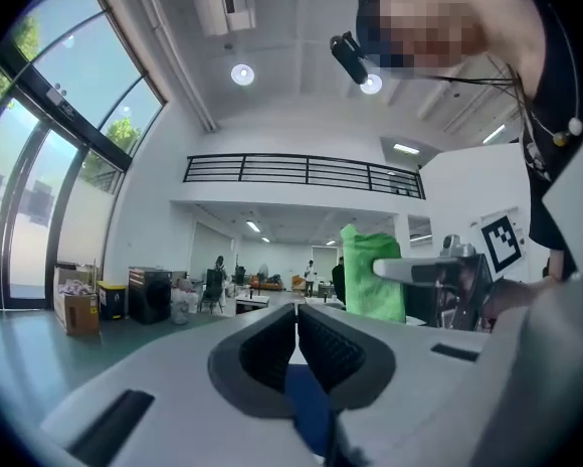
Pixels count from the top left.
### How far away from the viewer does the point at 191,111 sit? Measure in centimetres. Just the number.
286.4

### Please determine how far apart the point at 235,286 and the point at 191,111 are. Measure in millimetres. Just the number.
6202

